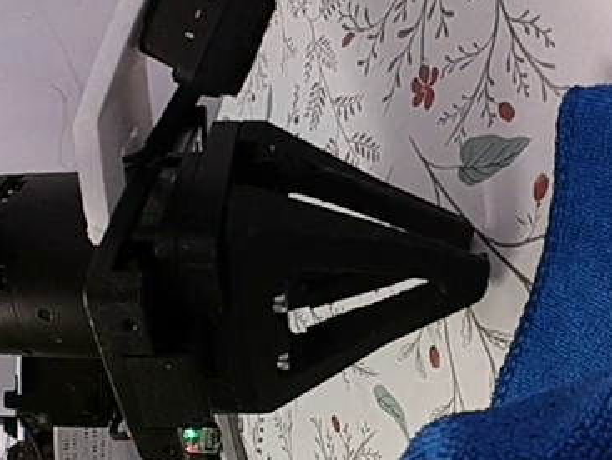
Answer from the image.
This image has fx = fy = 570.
1. Figure out whether the spot at column 541, row 342 or the spot at column 409, row 359 is nearer the camera. Reply in plain English.
The spot at column 541, row 342 is nearer.
2. how far away is the spot at column 421, row 119 from the camera in this shot
I need it in cm. Reply in plain English.
Somewhere near 21.5 centimetres.
3. How far off is the spot at column 484, row 237 from whoever took this picture? I need it in cm. Reply in plain English.
It's 17.6 centimetres away.
4. what depth is the spot at column 289, row 440 at
I need it in cm. Reply in plain English.
I'd say 29.1 centimetres.
5. From this vantage point, how far off is the spot at column 242, row 327? I need it in cm. Reply in plain English.
I'd estimate 14.3 centimetres.
